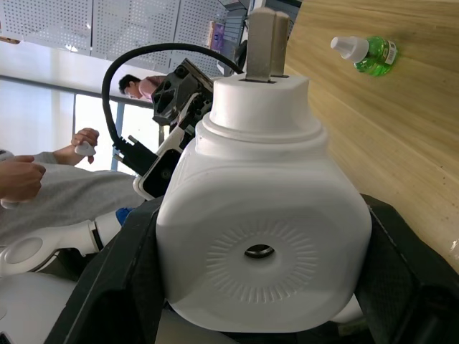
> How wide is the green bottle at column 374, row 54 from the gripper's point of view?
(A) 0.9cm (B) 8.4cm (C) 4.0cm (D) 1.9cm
C
